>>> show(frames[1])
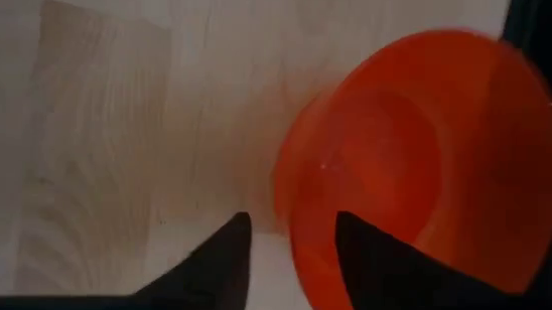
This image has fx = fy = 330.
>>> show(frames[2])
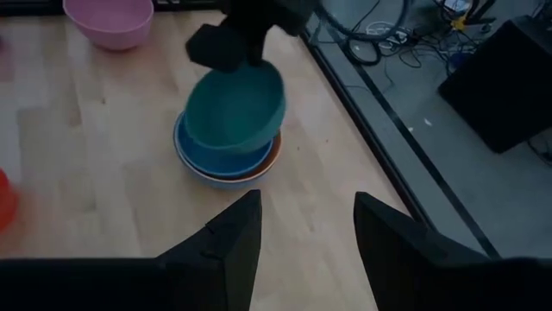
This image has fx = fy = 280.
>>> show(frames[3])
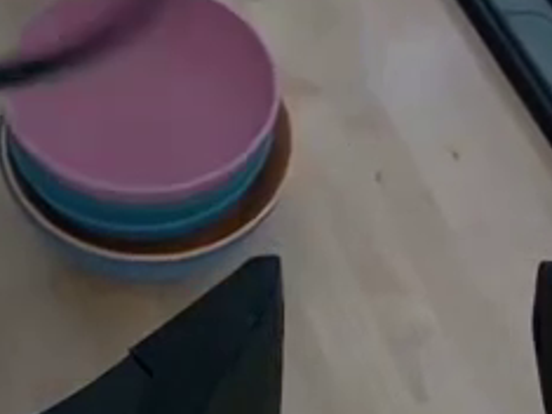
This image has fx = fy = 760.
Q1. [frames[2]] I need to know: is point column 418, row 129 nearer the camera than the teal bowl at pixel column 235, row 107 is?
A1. no

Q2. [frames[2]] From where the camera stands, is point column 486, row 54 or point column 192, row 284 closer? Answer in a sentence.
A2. Checking point column 486, row 54 against point column 192, row 284, the one with less depth is point column 192, row 284.

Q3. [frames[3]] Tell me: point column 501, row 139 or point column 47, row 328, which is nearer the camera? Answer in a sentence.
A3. Depth-wise, of point column 501, row 139 and point column 47, row 328, the nearer is point column 47, row 328.

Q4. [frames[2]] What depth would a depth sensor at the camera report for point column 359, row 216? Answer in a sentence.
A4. From the lens, point column 359, row 216 is about 95 mm away.

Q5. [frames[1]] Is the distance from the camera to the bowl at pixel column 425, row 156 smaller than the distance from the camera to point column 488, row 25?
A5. yes

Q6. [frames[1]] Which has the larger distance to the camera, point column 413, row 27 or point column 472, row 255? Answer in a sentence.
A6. Out of point column 413, row 27 and point column 472, row 255, the one further from the camera is point column 413, row 27.

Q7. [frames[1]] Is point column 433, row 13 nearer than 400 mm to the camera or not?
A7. yes

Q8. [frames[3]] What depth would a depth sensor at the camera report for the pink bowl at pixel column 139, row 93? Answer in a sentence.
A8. The pink bowl at pixel column 139, row 93 appears at a camera distance of 457 mm.

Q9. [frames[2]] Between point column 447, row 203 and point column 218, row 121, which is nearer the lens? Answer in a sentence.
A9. Of the two, point column 218, row 121 and point column 447, row 203, the one nearest the camera is point column 218, row 121.

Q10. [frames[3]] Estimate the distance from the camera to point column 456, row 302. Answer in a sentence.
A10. Along the camera's viewing axis, point column 456, row 302 is 523 mm out.

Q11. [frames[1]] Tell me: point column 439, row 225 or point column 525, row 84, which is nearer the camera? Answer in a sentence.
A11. Comparing point column 439, row 225 with point column 525, row 84, the nearer to the camera is point column 525, row 84.

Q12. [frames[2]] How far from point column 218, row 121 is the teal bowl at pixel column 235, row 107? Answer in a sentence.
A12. Between the teal bowl at pixel column 235, row 107 and point column 218, row 121, the distance is 33 mm.

